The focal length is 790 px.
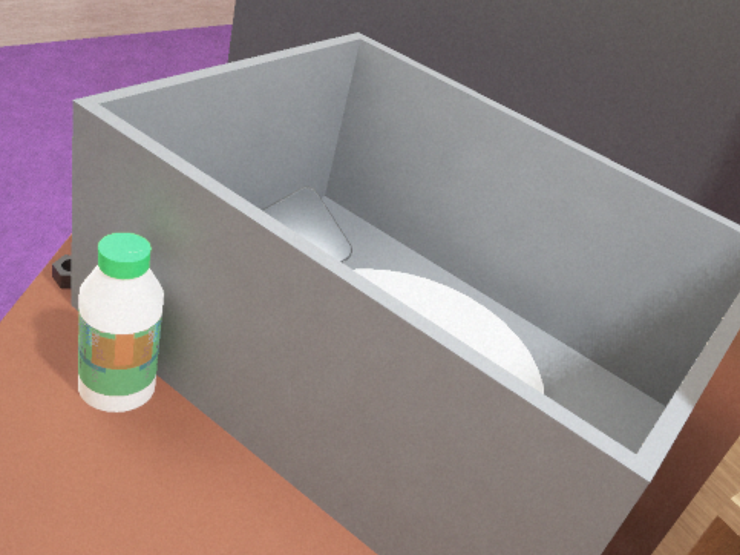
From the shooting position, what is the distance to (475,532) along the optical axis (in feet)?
1.394

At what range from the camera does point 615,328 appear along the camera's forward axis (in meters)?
0.657

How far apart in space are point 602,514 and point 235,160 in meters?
0.411

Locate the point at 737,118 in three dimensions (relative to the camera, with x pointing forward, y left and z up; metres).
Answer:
(1.113, -0.526, 0.227)

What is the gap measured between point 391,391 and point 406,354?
0.093ft

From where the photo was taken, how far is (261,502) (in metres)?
0.496

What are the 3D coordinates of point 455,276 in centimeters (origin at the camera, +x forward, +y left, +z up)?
(73.7, -8.1, 0.1)

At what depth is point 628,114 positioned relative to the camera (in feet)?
3.701

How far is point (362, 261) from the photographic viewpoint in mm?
722

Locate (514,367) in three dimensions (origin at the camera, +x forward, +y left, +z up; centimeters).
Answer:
(63.1, -11.6, -7.2)

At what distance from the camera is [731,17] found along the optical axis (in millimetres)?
1035

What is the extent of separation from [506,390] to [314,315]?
0.118 meters

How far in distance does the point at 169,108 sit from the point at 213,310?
159mm

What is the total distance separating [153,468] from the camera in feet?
1.633

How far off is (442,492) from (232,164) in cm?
33.8

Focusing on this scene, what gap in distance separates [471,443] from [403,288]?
11.40 inches

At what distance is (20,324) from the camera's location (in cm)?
56.9

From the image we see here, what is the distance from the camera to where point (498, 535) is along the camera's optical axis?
41.5 cm
